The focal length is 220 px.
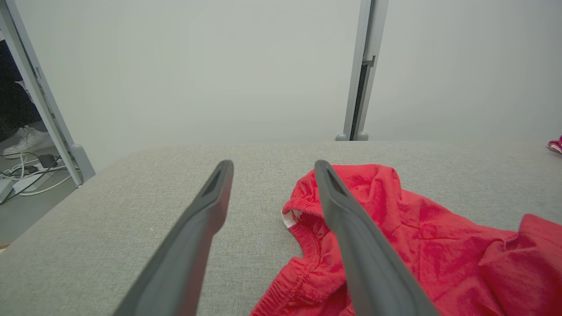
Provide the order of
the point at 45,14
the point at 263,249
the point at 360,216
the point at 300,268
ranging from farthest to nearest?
the point at 45,14
the point at 263,249
the point at 300,268
the point at 360,216

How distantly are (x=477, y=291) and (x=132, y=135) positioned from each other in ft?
3.203

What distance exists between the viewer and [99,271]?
205mm

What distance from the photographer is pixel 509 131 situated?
800 millimetres

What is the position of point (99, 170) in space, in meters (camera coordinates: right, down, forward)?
(-0.746, 0.078, 0.870)

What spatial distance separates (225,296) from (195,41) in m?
0.694

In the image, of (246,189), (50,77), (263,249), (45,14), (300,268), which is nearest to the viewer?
(300,268)

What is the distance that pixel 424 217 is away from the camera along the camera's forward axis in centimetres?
21.7

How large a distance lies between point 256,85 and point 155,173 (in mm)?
454

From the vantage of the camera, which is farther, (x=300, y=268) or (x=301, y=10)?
(x=301, y=10)

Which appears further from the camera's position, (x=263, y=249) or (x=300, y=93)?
(x=300, y=93)

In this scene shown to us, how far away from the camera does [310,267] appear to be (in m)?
0.164

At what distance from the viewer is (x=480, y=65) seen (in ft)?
2.247

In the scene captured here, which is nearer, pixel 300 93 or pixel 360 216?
pixel 360 216

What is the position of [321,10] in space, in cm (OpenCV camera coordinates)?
(12.2, -40.8, 61.1)

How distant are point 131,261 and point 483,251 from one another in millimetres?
329

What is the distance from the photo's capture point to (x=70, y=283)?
0.637 feet

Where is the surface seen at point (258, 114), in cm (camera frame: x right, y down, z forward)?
(-7.2, -13.0, 76.3)

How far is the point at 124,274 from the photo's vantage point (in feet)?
0.661

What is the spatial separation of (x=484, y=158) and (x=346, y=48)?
1.540ft

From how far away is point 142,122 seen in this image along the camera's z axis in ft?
2.562

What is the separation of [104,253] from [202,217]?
240mm

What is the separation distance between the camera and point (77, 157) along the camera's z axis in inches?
33.26
